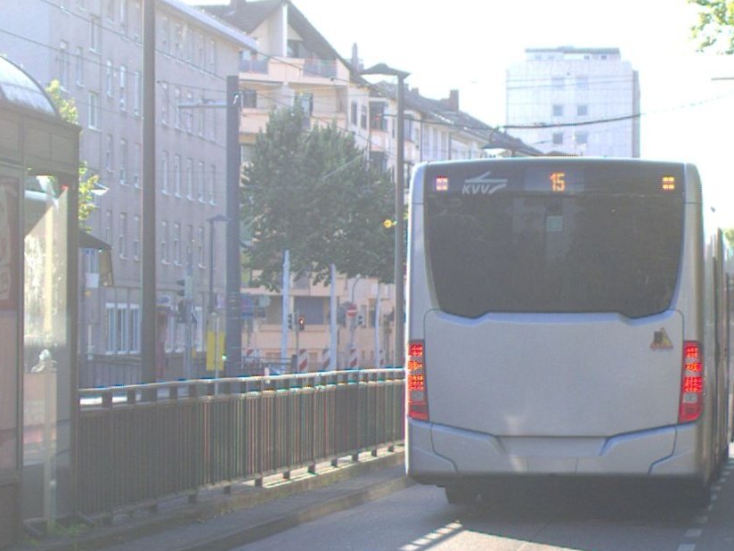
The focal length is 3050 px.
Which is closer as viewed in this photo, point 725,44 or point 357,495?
point 357,495

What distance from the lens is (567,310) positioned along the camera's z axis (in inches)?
987

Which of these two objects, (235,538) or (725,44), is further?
(725,44)

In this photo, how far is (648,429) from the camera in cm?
2491

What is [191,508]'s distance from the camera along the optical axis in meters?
22.8

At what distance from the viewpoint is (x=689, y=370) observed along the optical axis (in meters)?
24.9

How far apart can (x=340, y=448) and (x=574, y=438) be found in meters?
4.72

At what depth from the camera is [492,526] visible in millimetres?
25307

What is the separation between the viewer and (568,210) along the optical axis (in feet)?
82.1

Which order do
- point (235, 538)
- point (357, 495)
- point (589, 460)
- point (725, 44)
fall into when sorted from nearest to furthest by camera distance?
1. point (235, 538)
2. point (589, 460)
3. point (357, 495)
4. point (725, 44)

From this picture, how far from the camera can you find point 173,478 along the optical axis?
21.8 metres

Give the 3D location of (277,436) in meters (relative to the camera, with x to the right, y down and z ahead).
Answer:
(-0.76, 1.35, 25.80)

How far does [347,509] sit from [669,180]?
392 cm

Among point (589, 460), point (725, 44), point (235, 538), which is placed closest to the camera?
point (235, 538)

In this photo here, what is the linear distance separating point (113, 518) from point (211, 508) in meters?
2.94

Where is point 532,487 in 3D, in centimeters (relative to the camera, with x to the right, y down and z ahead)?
(140, 178, 2584)

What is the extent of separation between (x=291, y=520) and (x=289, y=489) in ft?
6.82

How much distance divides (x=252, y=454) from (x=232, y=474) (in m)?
0.82

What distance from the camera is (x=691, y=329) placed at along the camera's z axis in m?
24.9

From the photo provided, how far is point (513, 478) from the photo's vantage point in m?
25.1

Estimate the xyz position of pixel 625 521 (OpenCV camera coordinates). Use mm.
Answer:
(2249, 2118, 26470)

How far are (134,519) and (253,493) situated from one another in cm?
443
